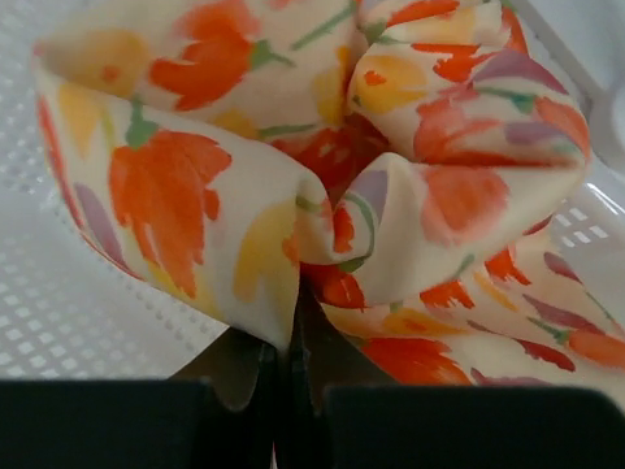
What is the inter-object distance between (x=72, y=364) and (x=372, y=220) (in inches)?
9.53

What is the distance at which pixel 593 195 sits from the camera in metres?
0.191

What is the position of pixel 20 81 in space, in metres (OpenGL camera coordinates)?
(-0.167, 0.088, -0.280)

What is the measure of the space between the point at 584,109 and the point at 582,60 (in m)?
0.026

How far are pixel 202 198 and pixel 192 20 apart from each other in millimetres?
67

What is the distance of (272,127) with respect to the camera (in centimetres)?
15.5

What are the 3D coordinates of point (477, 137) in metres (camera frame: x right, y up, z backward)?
(0.045, 0.027, -0.138)

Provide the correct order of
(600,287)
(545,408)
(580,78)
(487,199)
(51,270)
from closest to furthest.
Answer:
(545,408) → (487,199) → (600,287) → (580,78) → (51,270)

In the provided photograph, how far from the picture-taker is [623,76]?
0.859 feet

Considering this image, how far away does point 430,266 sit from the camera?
12.3cm

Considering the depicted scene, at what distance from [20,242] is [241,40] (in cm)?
25.4

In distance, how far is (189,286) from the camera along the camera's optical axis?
101mm

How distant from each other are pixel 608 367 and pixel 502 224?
64 millimetres

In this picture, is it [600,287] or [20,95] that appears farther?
[20,95]

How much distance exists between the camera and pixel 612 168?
0.277 meters

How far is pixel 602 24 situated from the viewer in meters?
0.266

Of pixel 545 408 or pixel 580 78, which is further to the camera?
pixel 580 78

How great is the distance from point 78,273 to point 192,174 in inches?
10.76

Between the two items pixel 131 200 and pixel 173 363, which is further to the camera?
pixel 173 363

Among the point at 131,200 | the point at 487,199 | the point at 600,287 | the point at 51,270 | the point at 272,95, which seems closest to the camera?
the point at 131,200

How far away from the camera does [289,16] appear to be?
152 millimetres

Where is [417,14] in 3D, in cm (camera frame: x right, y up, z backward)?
(3.4, 7.2, -16.6)

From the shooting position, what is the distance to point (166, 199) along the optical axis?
0.102 metres
